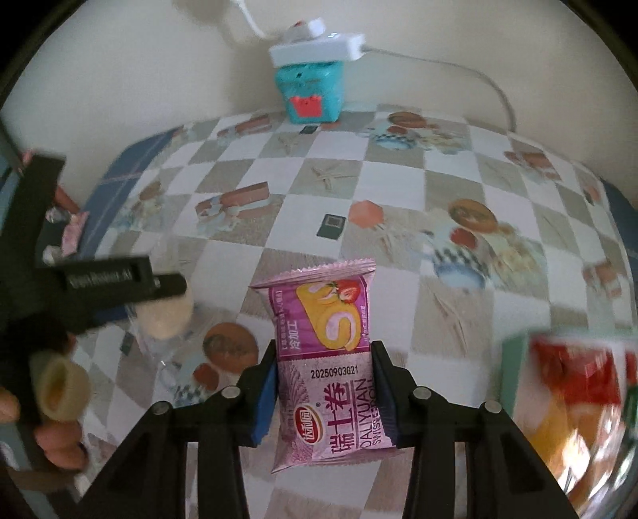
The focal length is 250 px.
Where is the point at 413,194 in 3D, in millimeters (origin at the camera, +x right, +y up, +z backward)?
(87, 83, -214)

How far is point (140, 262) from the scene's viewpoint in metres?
0.098

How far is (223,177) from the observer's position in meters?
0.269

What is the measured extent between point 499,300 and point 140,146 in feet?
2.365

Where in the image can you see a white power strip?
(319, 48)

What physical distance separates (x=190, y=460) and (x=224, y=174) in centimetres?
31.4

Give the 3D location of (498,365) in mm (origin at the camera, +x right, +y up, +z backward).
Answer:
(132, -63, -142)

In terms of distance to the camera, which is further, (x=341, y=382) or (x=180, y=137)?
(x=180, y=137)

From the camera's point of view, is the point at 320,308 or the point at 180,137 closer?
the point at 320,308

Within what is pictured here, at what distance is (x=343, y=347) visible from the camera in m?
0.096

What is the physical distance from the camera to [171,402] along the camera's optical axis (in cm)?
16.6

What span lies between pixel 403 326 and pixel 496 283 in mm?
91

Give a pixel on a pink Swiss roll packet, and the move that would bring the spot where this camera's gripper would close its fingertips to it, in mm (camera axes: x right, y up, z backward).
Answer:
(331, 359), offset (2, 5, 35)

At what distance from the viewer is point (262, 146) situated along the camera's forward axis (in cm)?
28.4

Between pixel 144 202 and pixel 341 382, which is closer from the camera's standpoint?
pixel 341 382

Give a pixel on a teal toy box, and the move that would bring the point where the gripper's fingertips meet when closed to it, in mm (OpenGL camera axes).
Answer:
(311, 94), offset (-16, 271, -113)

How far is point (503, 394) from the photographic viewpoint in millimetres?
125

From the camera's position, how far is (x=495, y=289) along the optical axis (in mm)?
165

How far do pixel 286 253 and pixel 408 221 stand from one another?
110mm

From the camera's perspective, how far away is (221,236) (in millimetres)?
227
